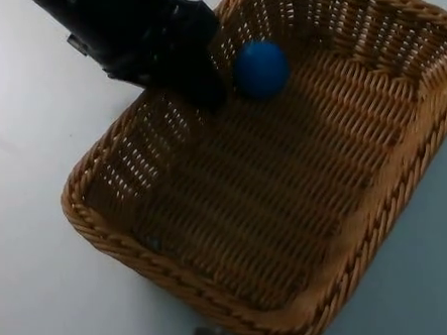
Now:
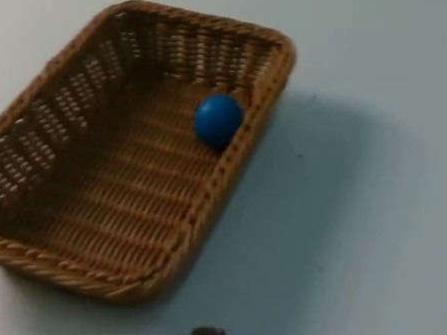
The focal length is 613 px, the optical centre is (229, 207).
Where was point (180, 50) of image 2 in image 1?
[341, 19]
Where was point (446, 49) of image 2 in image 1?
out of view
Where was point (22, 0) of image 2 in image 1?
out of view
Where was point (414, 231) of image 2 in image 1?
out of view
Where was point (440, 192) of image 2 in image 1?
out of view
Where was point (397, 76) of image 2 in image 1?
out of view
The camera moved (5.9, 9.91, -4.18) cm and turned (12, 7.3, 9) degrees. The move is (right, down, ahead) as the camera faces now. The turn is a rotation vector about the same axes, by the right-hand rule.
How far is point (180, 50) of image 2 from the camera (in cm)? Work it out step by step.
In image 1: (341, 19)
Lens distortion: small
Corrected for the turn = (341, 19) rotated by (-12, -7.3, -9) degrees = (240, 146)
Parallax in y = 146 − 50 = 96 px
Pixels from centre = 146 − 207 = -61 px
Depth = (focal length × move down − pixels from centre × move ahead) ÷ parallax = (613 × 9.91 − (-61) × (-4.18)) ÷ 96 = (6074.83 − 254.98) ÷ 96 = 5819.85 ÷ 96 = 60.6 cm
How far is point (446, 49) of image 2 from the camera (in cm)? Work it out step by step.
In image 1: out of view, so can't triangulate
Estimated depth ≈ 63.6 cm
